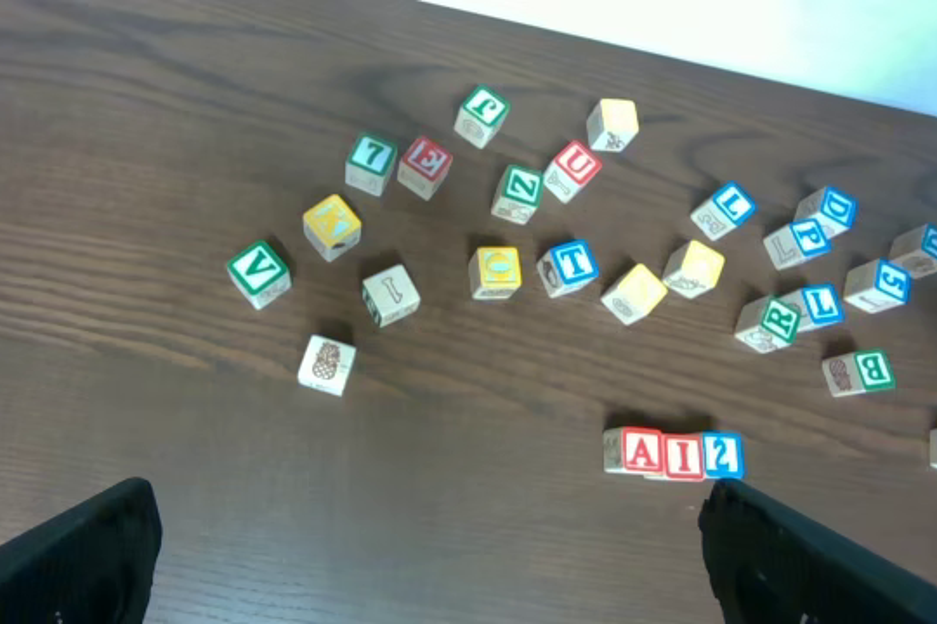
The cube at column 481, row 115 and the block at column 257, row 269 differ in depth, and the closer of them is the block.
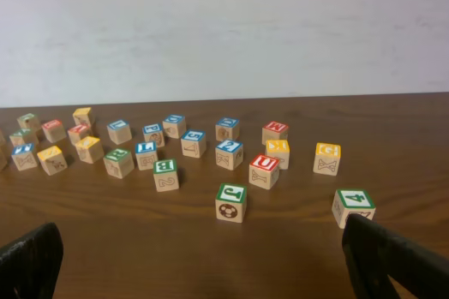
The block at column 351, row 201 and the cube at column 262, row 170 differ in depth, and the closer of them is the block.
